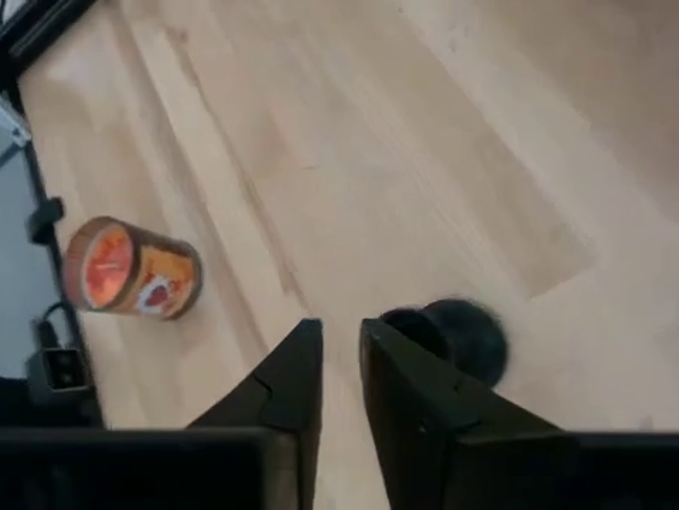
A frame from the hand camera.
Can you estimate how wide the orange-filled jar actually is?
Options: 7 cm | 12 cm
7 cm
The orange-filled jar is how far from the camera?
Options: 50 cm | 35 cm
35 cm
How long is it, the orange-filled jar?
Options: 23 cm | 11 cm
11 cm
